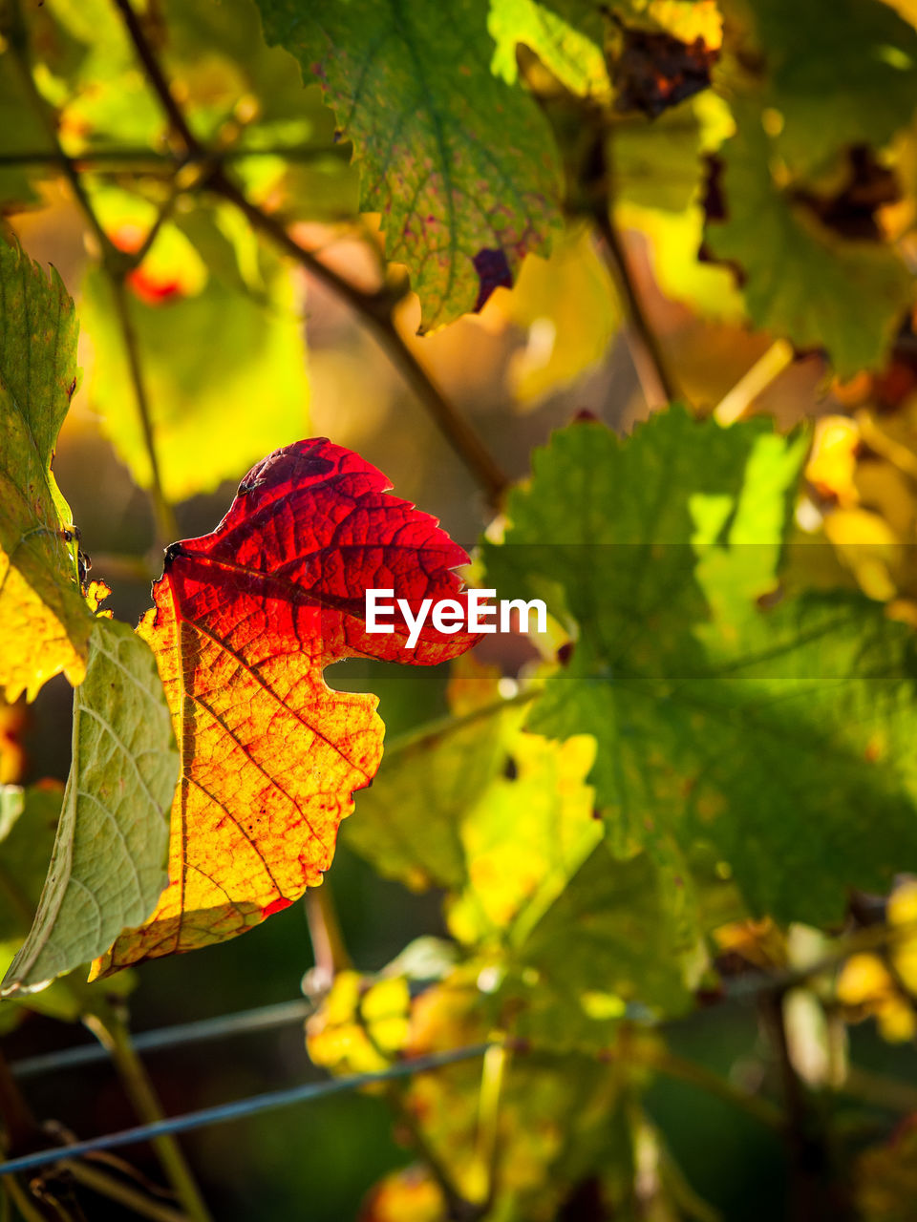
**Question:** Please report the distance between the lens and the leaf with holes near [274, 682]. (Unit: centimeters)
**Answer:** 30.9 centimeters.

**Question:** So which is further, the blurred green leaf near [202, 374] or the vine stem near [142, 407]?
**Answer:** The blurred green leaf.

**Question:** At what distance from the camera does the thin twig near [388, 339] appear, in centimeters?
**Answer:** 45.4 centimeters.

**Question:** Point [495, 179] and point [111, 43]: which one is nearer to the camera?
**Answer:** Point [495, 179].

**Question:** How far apart, point to point, are the vine stem near [142, 407] and the blurred green leaf near [202, 374], in centimeters?
**Answer:** 9.4 centimeters.

